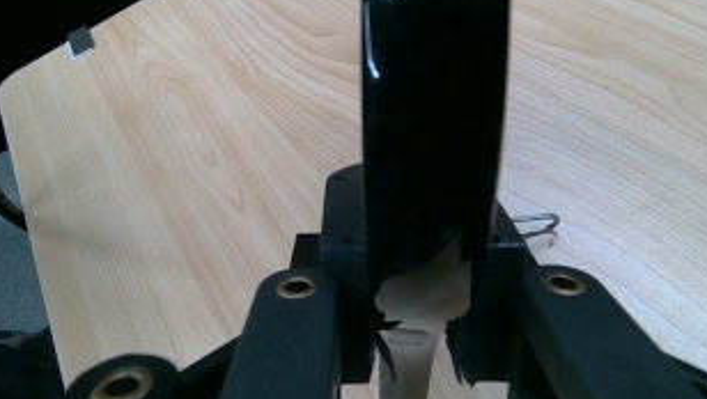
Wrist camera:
(1) Pixel <180, 5> nearer to the lens than the plate located at <434, 67>? Answer yes or no.
Solution: No
(2) Pixel <623, 381> nearer to the lens than pixel <164, 127>? Answer yes or no.
Solution: Yes
(3) Pixel <568, 326> nearer to the lens than pixel <171, 92>? Answer yes or no.
Solution: Yes
(4) Pixel <274, 136> nearer to the lens than pixel <207, 10>? Answer yes or no.
Solution: Yes
(5) Calculate the distance from pixel <623, 381> to the plate located at <434, 67>. I need it in millimetres. Just the number.
Solution: 40
(6) how far is pixel <274, 136> from pixel <568, 326> in real life
I need it in millimetres. Just the number.
Solution: 283
